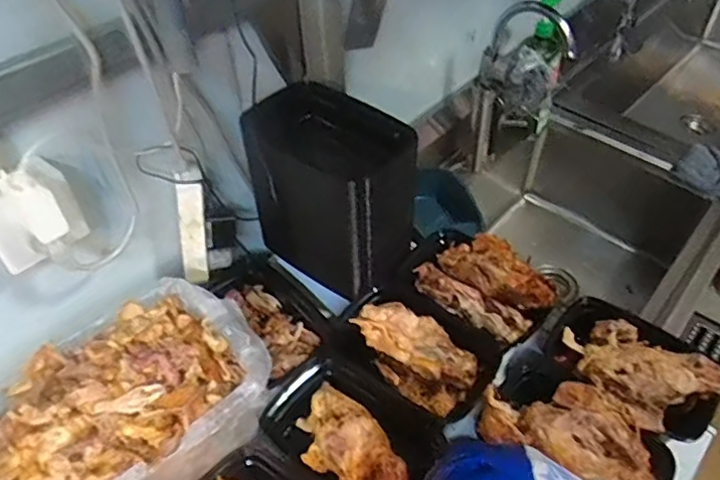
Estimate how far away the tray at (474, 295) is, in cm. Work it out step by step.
Edges: (424, 240), (542, 320)
Physical span ≈ 19.6 cm
Span in the image = √((542 - 424)² + (320 - 240)²) = 143 px
Focal length ≈ 580 px
Depth = focal length · physical span / span in the image = 580 · 19.6 / 143 = 79.5 cm
